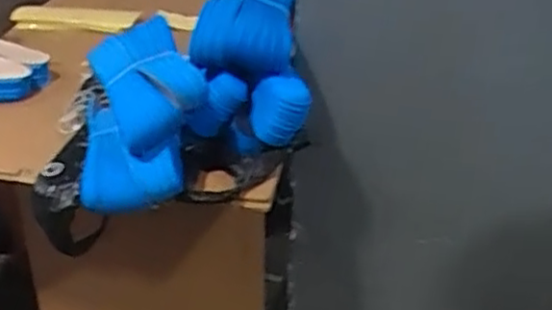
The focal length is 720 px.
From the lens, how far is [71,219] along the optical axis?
124.4 centimetres

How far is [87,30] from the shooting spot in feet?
5.784

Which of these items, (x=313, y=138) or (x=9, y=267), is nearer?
(x=313, y=138)

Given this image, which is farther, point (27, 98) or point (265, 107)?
point (27, 98)

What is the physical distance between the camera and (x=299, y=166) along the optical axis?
1323 mm

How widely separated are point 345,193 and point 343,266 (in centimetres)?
24.9

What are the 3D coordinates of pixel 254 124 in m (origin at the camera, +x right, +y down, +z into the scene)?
(-0.038, -0.053, 1.249)

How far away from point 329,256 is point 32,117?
0.707 metres

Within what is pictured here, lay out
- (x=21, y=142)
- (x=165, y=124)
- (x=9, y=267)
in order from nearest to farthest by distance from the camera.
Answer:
(x=165, y=124) < (x=21, y=142) < (x=9, y=267)

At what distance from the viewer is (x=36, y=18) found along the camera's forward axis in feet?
6.221

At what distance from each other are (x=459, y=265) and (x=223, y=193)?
0.557 m

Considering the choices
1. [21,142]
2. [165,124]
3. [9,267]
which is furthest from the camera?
[9,267]

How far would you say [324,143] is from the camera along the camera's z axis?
1222mm

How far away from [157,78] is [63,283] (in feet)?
2.148

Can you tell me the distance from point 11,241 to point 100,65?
908 millimetres

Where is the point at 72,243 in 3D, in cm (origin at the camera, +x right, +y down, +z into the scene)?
(-36.3, 15.7, 126.0)

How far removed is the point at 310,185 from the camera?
1389mm

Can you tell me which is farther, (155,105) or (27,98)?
(27,98)

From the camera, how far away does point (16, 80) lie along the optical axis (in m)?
1.482

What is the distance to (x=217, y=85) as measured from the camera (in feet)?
4.086

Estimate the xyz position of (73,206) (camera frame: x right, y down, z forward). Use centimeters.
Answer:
(-33.2, 8.4, 115.9)

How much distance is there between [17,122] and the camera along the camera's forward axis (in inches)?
56.45

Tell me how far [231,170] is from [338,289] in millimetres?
523
